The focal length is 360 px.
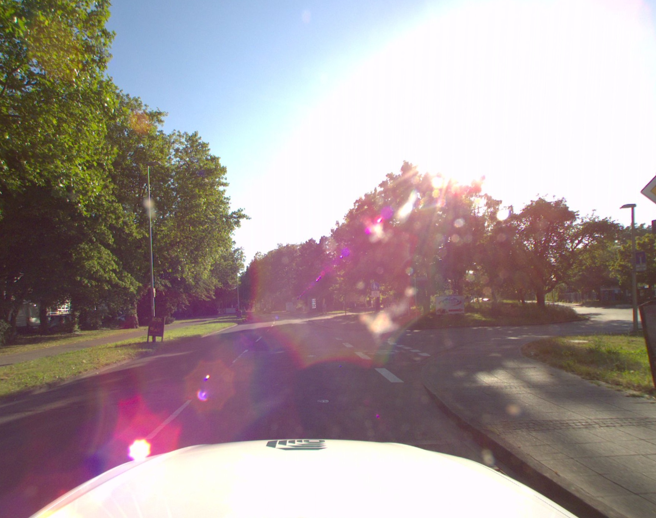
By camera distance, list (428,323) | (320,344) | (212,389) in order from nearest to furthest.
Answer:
(212,389)
(320,344)
(428,323)

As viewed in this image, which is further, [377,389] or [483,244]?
[483,244]

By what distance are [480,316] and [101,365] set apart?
25.2 metres

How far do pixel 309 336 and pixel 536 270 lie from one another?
2081cm

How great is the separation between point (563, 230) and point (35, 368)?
1321 inches

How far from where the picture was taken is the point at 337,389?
628 centimetres

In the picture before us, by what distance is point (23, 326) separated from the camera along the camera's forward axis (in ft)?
76.5

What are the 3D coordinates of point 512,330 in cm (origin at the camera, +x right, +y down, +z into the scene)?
(914, 360, 1877)

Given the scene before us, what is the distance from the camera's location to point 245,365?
9202mm

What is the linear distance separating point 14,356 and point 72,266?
7705 mm

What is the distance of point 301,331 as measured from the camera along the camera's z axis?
22130mm

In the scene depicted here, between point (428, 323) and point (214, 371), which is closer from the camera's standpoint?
point (214, 371)

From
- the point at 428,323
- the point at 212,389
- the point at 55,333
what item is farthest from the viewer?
the point at 55,333

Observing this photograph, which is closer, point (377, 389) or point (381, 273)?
point (377, 389)

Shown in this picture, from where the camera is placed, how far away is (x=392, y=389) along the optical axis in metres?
6.31

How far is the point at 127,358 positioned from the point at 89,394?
17.3 feet

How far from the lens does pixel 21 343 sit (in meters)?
18.8

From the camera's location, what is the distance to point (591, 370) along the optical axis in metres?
6.57

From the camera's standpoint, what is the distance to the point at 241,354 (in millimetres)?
11511

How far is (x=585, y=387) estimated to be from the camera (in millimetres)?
5608

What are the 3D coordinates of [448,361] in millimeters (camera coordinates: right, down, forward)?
(2982, 2569, 9107)

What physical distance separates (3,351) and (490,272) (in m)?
31.9

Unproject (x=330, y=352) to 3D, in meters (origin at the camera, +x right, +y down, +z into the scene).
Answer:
(0.04, 3.03, 11.55)
